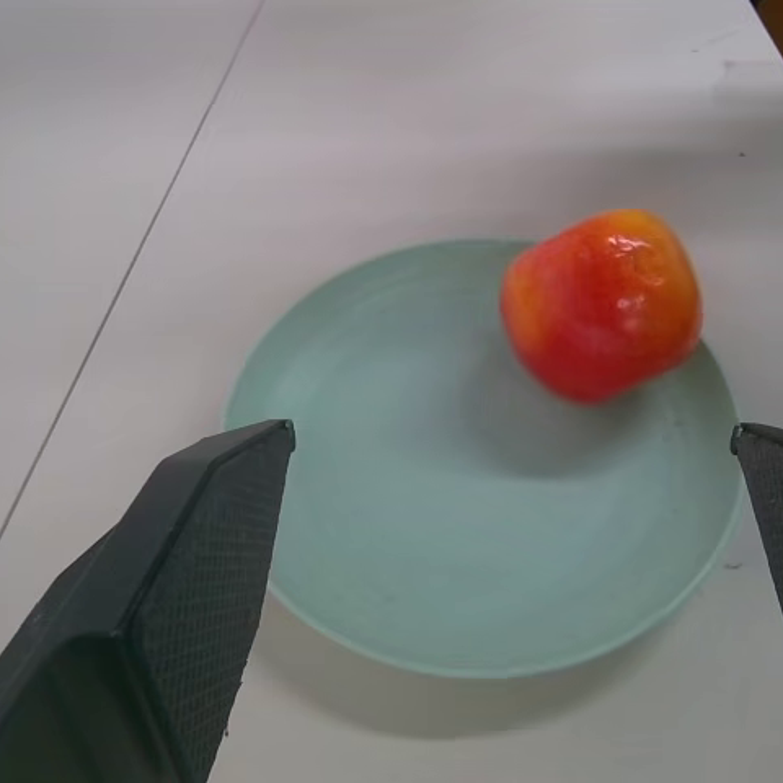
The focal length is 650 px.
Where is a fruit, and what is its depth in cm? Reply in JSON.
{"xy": [602, 300], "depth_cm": 22.5}
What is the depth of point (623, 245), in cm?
22.9
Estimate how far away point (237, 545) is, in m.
0.079
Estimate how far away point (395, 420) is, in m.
0.265
